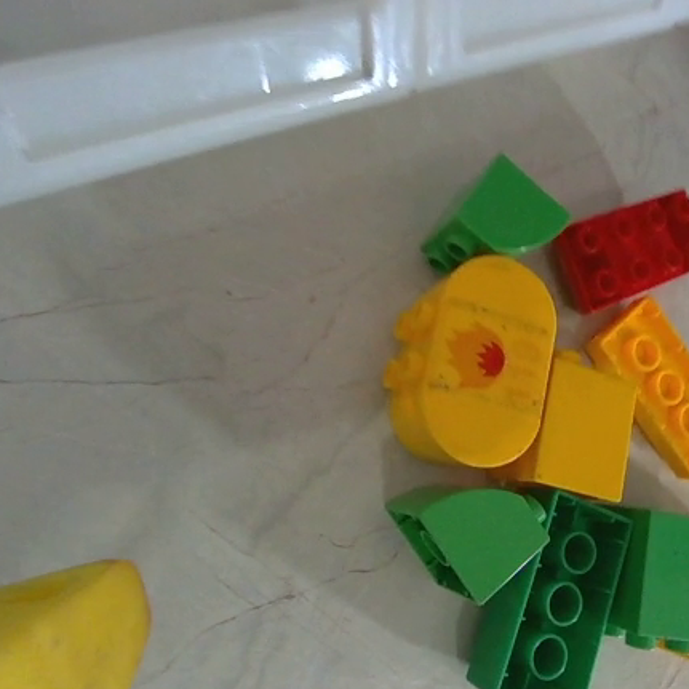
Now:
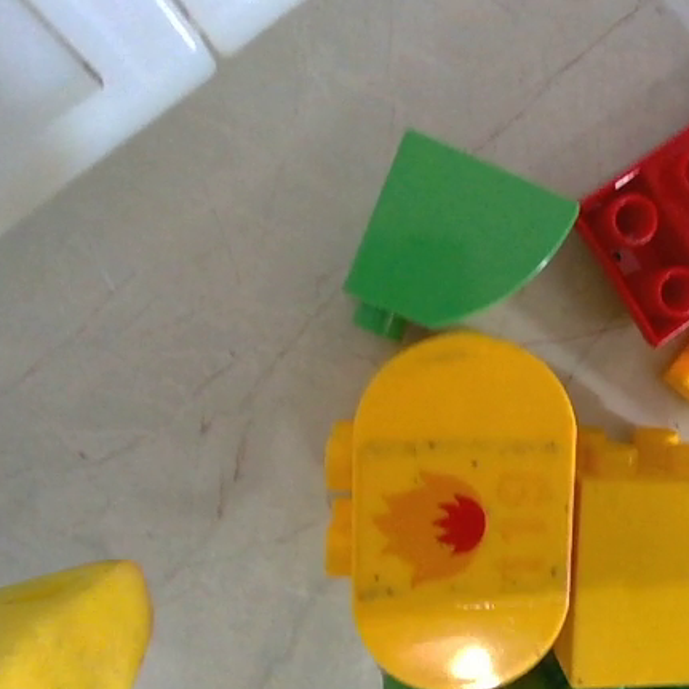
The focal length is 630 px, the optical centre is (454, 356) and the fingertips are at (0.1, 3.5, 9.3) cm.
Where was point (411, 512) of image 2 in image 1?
[466, 343]
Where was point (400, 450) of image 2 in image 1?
[467, 307]
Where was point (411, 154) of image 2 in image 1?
[501, 164]
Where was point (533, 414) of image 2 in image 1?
[537, 311]
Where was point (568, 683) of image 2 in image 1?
[532, 477]
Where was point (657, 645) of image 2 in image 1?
[582, 465]
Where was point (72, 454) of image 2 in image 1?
[222, 290]
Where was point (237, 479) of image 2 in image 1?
[324, 338]
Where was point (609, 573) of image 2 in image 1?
[562, 414]
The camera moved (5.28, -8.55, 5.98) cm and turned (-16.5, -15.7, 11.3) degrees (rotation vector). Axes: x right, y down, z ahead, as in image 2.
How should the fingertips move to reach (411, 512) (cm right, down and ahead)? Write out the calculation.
In image 1: (466, 343)
Lens distortion: small
Corrected for the turn = (466, 343) rotated by (16.5, 15.7, -11.3) degrees = (627, 130)
Disparity in y = 130 - 512 = -382 px
Pixels from centre = 130 - 356 = -226 px
Depth = (focal length * move down - pixels from centre * move ahead) / disparity = (630 * (-8.55) - (-226) * 5.98) / (-382) = (-5386.5 - (-1351.48)) / (-382) = -4035.02 / (-382) = 10.6 cm
Right of the camera = (x - centre x) * depth / focal length = (411 - 454) * 10.6 / 630 = -0.7 cm
Down from the camera = (y - centre y) * depth / focal length = (512 - 356) * 10.6 / 630 = 2.6 cm
From the fingertips = (right, down, depth) - fingertips = (-0.7, 2.6, 10.6) - (0.1, 3.5, 9.3) = (-0.8, -0.9, 1.3) cm
Between the fingers? no
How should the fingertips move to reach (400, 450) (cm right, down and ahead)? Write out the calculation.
In image 1: (467, 307)
Lens distortion: small
Corrected for the turn = (467, 307) rotated by (16.5, 15.7, -11.3) degrees = (622, 88)
Disparity in y = 88 - 450 = -362 px
Pixels from centre = 88 - 356 = -268 px
Depth = (focal length * move down - pixels from centre * move ahead) / disparity = (630 * (-8.55) - (-268) * 5.98) / (-362) = (-5386.5 - (-1602.64)) / (-362) = -3783.86 / (-362) = 10.5 cm
Right of the camera = (x - centre x) * depth / focal length = (400 - 454) * 10.5 / 630 = -0.9 cm
Down from the camera = (y - centre y) * depth / focal length = (450 - 356) * 10.5 / 630 = 1.6 cm
From the fingertips = (right, down, depth) - fingertips = (-0.9, 1.6, 10.5) - (0.1, 3.5, 9.3) = (-1.0, -1.9, 1.2) cm
Between the fingers? no
